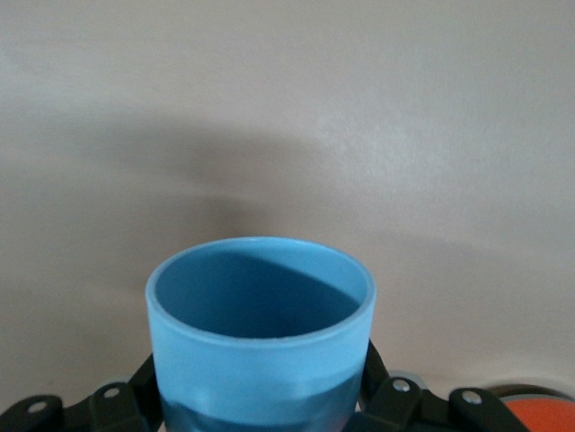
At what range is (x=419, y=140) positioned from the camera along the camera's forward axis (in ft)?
0.832

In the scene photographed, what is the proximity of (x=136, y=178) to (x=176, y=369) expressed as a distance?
0.197m

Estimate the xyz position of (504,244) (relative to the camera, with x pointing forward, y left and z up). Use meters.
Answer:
(0.267, -0.166, -0.021)

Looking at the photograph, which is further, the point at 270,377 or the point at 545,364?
the point at 545,364

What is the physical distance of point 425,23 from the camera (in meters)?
0.238

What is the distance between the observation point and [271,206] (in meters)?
0.267

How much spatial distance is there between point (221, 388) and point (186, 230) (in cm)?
18.8

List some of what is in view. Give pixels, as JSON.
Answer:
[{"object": "cup", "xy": [260, 338]}]

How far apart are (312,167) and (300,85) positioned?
59mm

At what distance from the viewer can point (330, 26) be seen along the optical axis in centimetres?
24.0

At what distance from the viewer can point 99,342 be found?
296 mm

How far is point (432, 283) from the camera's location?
0.904 ft

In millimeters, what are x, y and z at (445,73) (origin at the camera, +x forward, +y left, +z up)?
(244, -110, 102)

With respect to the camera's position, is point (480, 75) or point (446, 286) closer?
point (480, 75)

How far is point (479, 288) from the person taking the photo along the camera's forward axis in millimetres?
275

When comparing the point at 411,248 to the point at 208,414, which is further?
the point at 411,248

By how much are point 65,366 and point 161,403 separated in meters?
0.239

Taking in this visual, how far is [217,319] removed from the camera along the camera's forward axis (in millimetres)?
162
